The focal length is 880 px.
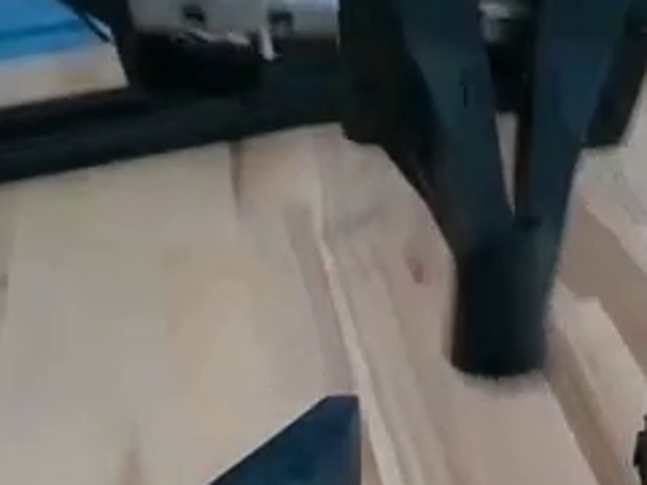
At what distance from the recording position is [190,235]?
532mm

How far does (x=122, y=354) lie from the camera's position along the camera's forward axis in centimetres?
45.9

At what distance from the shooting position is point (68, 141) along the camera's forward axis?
606 millimetres

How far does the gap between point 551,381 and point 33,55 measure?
52.3 centimetres

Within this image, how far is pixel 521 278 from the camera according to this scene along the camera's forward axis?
158 millimetres

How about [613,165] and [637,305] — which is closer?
[637,305]

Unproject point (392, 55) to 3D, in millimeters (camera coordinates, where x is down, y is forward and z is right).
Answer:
(-40, 191, 16)

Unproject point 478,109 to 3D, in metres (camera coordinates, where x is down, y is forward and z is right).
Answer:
(-0.027, 0.174, 0.031)

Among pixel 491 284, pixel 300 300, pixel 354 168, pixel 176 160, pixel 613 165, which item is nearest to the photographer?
pixel 491 284

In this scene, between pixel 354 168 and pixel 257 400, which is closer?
pixel 257 400

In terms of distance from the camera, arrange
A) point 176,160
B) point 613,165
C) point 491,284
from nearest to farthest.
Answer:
point 491,284
point 613,165
point 176,160

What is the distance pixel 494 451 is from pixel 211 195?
10.42 inches

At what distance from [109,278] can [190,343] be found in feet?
0.264

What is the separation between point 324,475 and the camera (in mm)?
80

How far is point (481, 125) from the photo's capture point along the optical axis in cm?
17.2

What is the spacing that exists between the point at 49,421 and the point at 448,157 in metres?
0.319

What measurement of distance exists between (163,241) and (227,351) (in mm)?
110

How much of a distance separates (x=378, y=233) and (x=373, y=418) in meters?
0.139

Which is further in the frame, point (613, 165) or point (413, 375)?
point (613, 165)

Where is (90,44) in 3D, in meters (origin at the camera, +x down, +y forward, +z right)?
(-0.161, 0.748, -0.187)

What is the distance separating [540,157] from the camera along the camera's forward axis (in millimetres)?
168

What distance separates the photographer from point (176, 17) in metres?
0.215

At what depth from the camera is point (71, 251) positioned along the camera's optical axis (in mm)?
536
